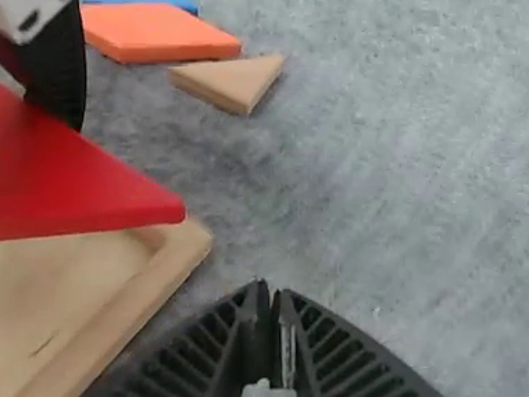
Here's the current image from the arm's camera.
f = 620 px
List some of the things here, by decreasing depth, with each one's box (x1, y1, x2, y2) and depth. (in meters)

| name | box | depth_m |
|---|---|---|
| orange block | [82, 3, 242, 64] | 0.245 |
| wooden triangle block | [169, 54, 285, 115] | 0.243 |

